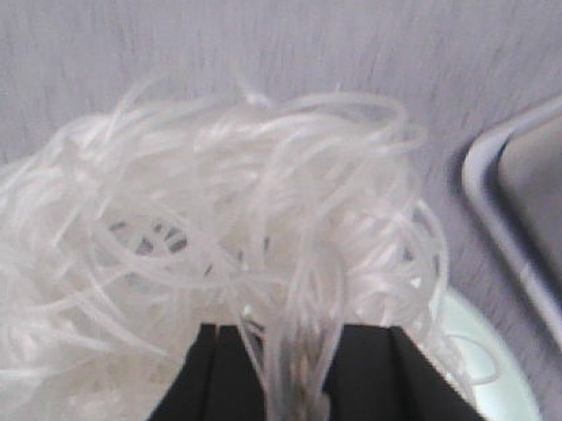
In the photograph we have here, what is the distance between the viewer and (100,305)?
20.4cm

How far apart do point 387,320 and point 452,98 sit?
0.208 metres

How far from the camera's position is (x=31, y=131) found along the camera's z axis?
0.331 metres

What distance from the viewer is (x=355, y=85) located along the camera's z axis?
1.124 ft

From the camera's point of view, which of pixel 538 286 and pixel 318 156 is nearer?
pixel 318 156

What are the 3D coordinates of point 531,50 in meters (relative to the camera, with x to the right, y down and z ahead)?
(0.132, -0.084, 0.350)

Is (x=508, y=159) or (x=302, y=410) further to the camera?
(x=508, y=159)

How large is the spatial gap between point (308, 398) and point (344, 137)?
111 millimetres

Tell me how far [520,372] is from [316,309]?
0.193 m

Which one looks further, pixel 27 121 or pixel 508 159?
pixel 27 121

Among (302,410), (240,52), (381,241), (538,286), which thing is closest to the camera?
(302,410)

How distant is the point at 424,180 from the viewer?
32.4 centimetres

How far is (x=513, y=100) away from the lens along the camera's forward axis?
340 mm

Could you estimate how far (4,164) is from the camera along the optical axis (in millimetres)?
324

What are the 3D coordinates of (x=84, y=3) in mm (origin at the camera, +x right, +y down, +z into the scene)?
(-102, -108, 354)

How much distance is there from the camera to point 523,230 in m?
0.279

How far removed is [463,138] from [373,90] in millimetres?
52

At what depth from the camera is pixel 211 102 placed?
338 millimetres

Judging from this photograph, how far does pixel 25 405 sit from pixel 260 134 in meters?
0.116

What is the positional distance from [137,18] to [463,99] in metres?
0.175

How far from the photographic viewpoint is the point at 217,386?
9.5 cm

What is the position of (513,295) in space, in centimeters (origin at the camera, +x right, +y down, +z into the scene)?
(10.7, 3.9, 30.2)

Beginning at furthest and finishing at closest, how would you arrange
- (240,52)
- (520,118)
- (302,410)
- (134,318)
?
(240,52)
(520,118)
(134,318)
(302,410)
